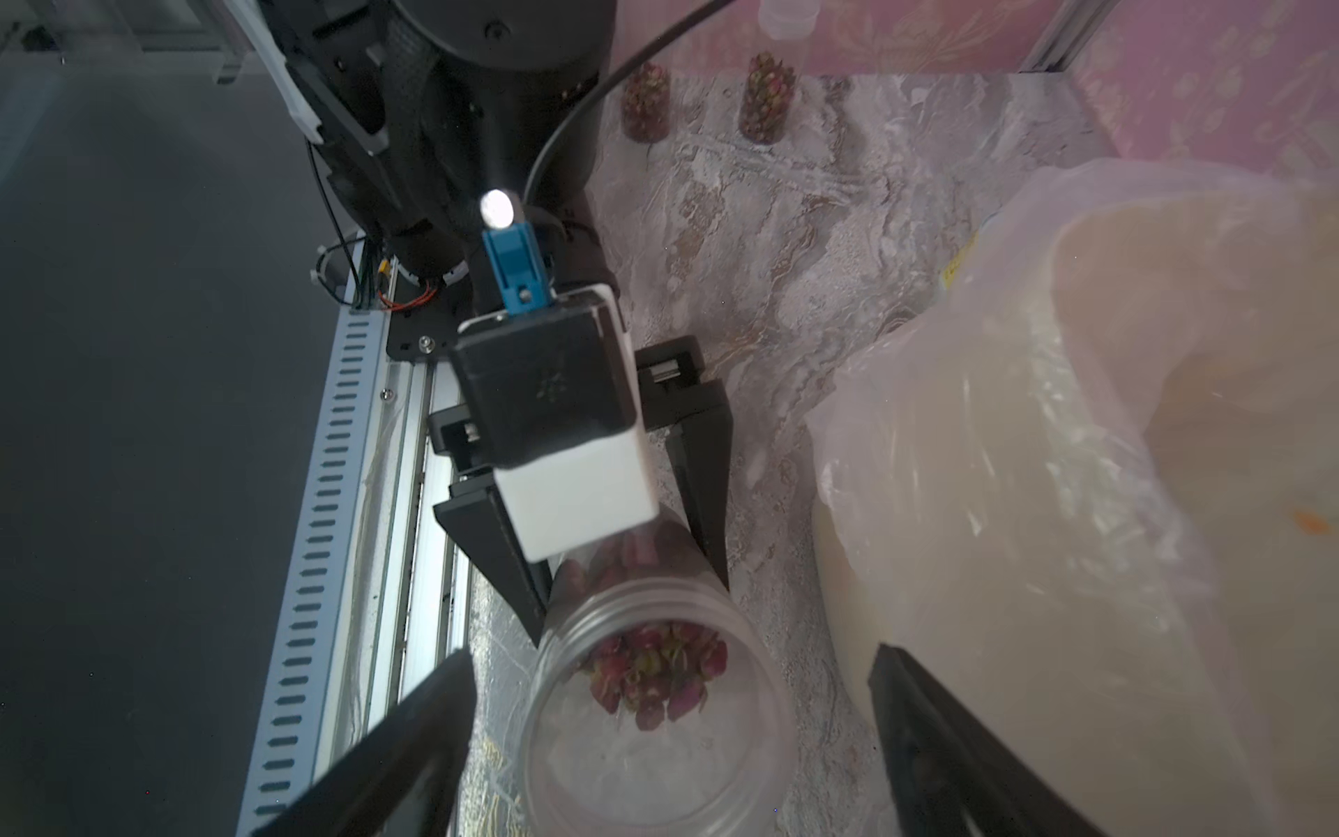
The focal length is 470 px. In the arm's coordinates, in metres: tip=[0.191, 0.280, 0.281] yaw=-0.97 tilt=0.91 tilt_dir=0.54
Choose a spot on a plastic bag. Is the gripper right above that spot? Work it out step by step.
Plastic bag: at (1076, 448)
Spot straight below the gripper: (644, 658)
Offset right in the picture ≈ 0.104 m
Offset up in the picture ≈ 0.049 m
Picture right, in the arm's axes = (cos(yaw), sin(yaw)) = (cos(-0.97), sin(-0.97)) = (0.565, -0.825)
Picture up, in the arm's axes = (-sin(yaw), cos(yaw)) = (0.825, 0.565)
Move = offset right × picture right + offset up × picture up = 0.104 × (0.565, -0.825) + 0.049 × (0.825, 0.565) = (0.099, -0.058) m
Target = tip + move = (0.191, 0.280) + (0.099, -0.058) = (0.290, 0.222) m
Distance to move = √(0.099² + (-0.058)²) = 0.115 m
Lined up (within 0.02 m)? 0.115 ≥ 0.02, so no
